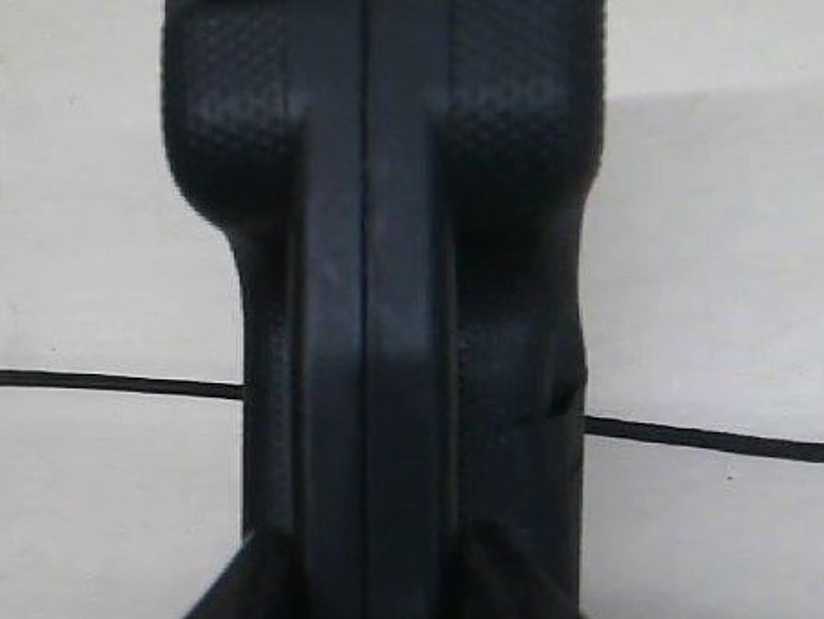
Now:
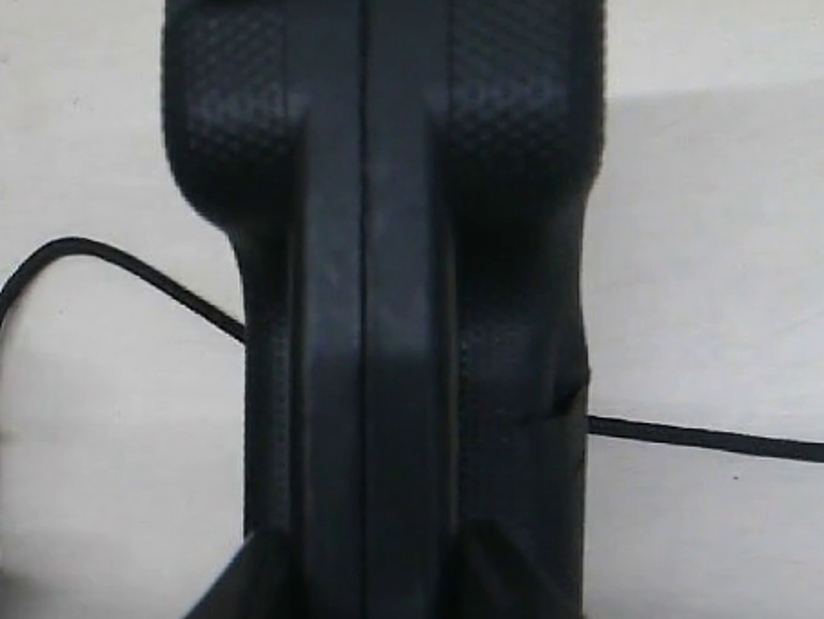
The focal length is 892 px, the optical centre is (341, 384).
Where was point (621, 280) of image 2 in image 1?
[617, 281]
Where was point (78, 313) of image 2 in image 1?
[74, 313]
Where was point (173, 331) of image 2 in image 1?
[169, 331]
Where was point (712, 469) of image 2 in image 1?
[708, 469]
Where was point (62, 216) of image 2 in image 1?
[57, 216]
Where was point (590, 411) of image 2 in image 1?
[587, 411]
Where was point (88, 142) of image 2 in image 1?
[84, 142]
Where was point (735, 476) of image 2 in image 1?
[731, 476]
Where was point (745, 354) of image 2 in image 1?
[740, 355]
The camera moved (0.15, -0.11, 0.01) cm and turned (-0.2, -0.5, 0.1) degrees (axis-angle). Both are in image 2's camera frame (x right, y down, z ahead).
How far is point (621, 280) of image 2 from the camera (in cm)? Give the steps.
Same point in image 1: (617, 281)
Lens distortion: small
With the camera's turn undone = (617, 281) rotated by (0.2, 0.5, -0.1) degrees = (625, 277)
Parallax in x = 625 − 621 = 4 px, too small to triangulate
Depth ≈ 31.5 cm
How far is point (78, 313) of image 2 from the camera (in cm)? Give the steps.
Same point in image 1: (74, 313)
Lens distortion: small
With the camera's turn undone = (74, 313) rotated by (0.2, 0.5, -0.1) degrees = (82, 311)
Parallax in x = 82 − 78 = 4 px, too small to triangulate
Depth ≈ 36.7 cm
